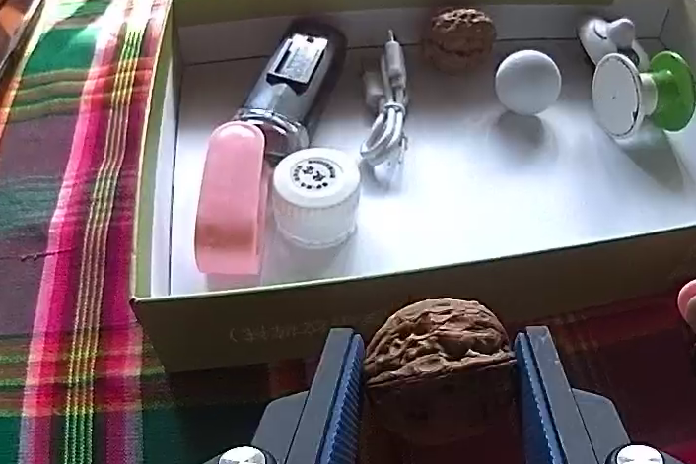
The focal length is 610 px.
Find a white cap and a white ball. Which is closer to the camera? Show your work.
White cap: at (315, 192), depth: about 17.5 cm
White ball: at (527, 81), depth: about 22.8 cm
Comparison: 17.5 < 22.8
Closer to the camera: white cap
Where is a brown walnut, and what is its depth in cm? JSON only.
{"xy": [439, 360], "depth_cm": 10.7}
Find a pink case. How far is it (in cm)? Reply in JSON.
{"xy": [229, 202], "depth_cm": 16.3}
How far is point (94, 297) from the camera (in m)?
0.164
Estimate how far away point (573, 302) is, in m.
0.169
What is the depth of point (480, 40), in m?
0.239
